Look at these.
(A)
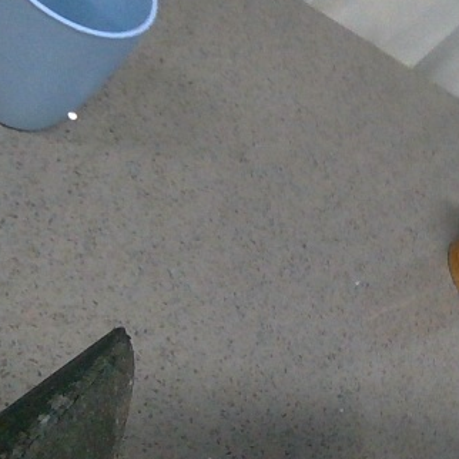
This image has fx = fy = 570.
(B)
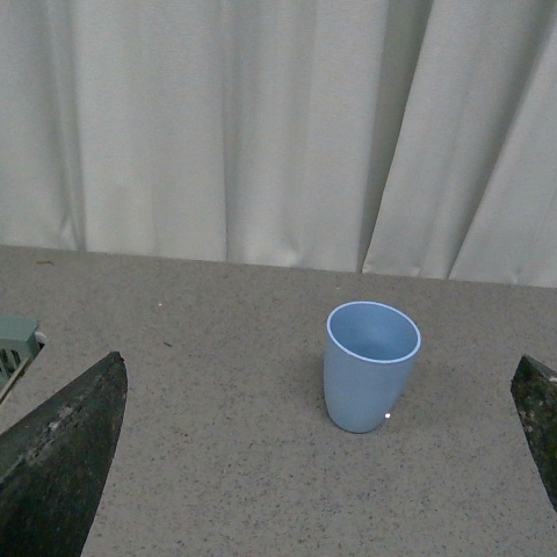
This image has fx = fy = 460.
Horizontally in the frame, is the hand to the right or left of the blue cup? left
